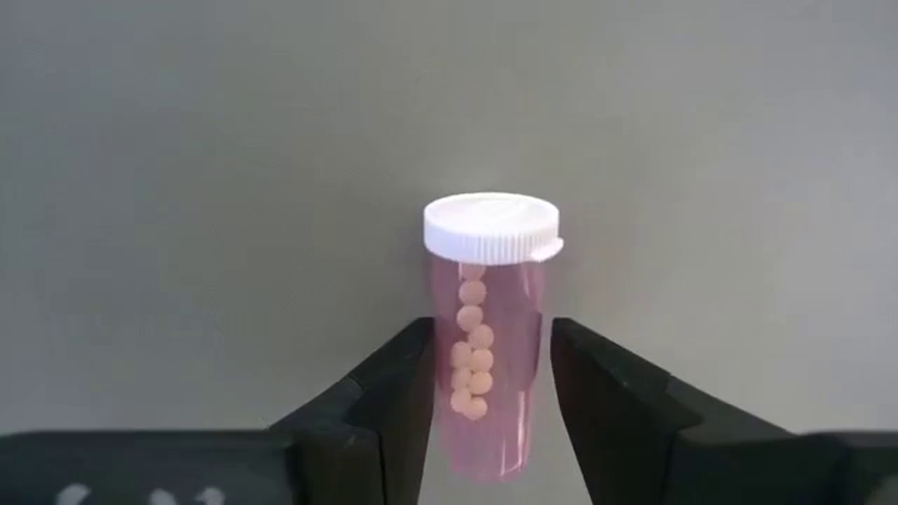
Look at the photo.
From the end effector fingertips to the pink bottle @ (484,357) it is 0.5 in.
